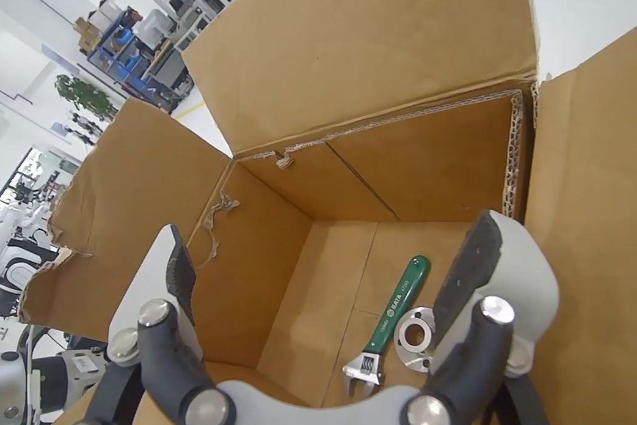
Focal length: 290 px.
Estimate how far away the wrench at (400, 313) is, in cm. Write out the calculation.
Real size: about 14.8 cm
Endpoints: (350, 394), (430, 267)
Size in the image = sqrt((430 - 350)^2 + (394 - 267)^2) = 150 px
Depth = focal length * real size / size in the image = 290 * 14.8 / 150 = 28.6 cm
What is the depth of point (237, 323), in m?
0.361
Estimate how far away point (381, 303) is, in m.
0.311
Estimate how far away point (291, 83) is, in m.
0.220
